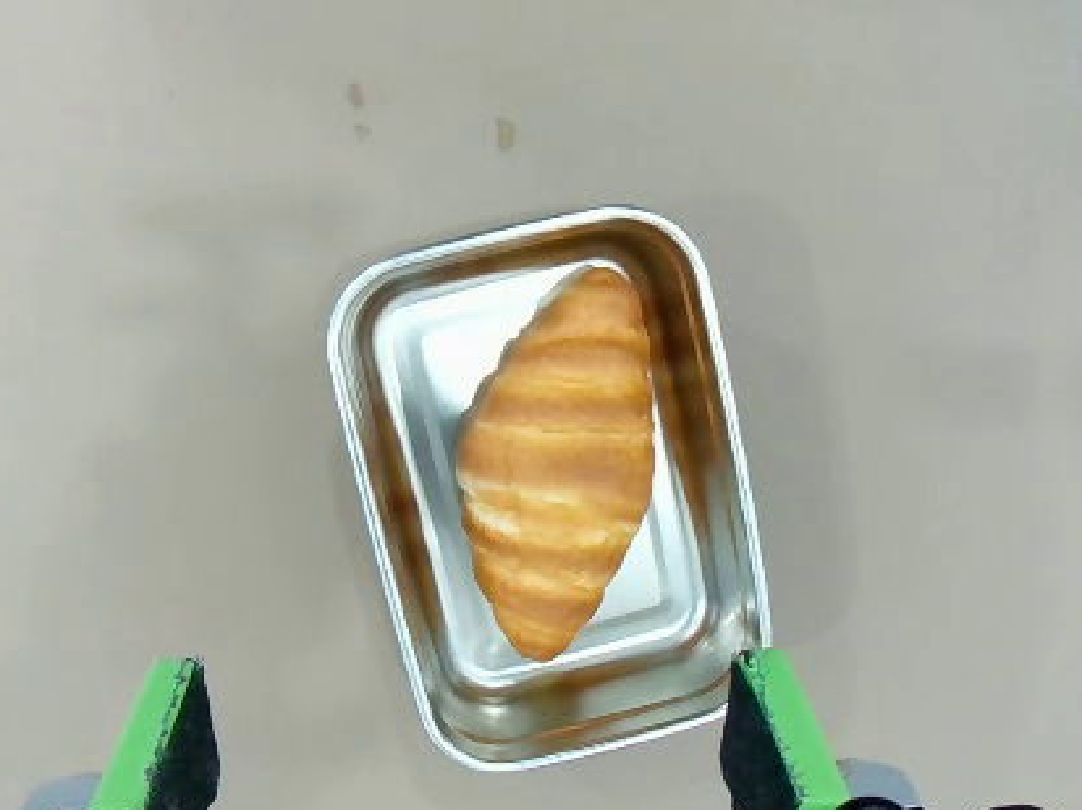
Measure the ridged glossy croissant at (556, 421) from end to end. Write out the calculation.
Real span ~ 13.3 cm
Endpoints: (556, 292), (556, 654)
Span in the image = 654 - 292 = 362 px
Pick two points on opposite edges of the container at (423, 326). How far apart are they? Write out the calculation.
Real span ~ 20.2 cm
Endpoints: (498, 232), (616, 745)
Span in the image = sqrt((616 - 498)**2 + (745 - 232)**2) = 526 px
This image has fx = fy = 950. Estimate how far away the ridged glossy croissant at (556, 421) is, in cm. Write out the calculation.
Depth = focal length * real span / span in the image = 950 * 13.3 / 362 = 34.9 cm
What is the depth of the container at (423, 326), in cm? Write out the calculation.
Depth = focal length * real span / span in the image = 950 * 20.2 / 526 = 36.5 cm
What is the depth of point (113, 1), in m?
0.34
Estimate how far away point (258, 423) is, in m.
0.36
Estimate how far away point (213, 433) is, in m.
0.36
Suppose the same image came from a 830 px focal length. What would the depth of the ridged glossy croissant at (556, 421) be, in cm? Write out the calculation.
Depth = focal length * real span / span in the image = 830 * 13.3 / 362 = 30.5 cm
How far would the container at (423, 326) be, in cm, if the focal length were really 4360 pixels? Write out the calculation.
Depth = focal length * real span / span in the image = 4360 * 20.2 / 526 = 167.4 cm
